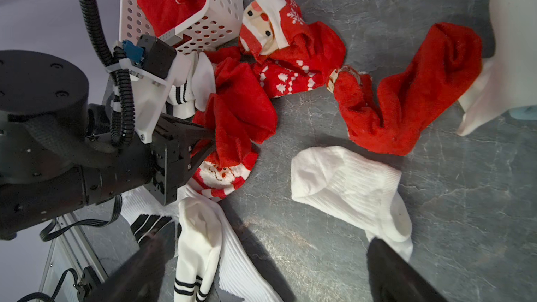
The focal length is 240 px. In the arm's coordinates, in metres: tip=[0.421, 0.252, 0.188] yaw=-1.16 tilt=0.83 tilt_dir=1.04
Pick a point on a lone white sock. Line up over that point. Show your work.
Lone white sock: at (345, 185)
Spot straight below the gripper: (353, 204)
Error right in the picture ≈ -0.007 m
Error up in the picture ≈ 0.016 m
Picture right, in the arm's axes = (cos(yaw), sin(yaw)) = (cos(-1.16), sin(-1.16)) = (0.399, -0.917)
Picture up, in the arm's axes = (-sin(yaw), cos(yaw)) = (0.917, 0.399)
Move = error right × picture right + error up × picture up = -0.007 × (0.399, -0.917) + 0.016 × (0.917, 0.399) = (0.012, 0.013) m
Target = tip + move = (0.421, 0.252) + (0.012, 0.013) = (0.433, 0.265) m
Distance to move = √(0.012² + 0.013²) = 0.018 m
Lined up already (within 0.02 m)? 0.018 < 0.02, so yes
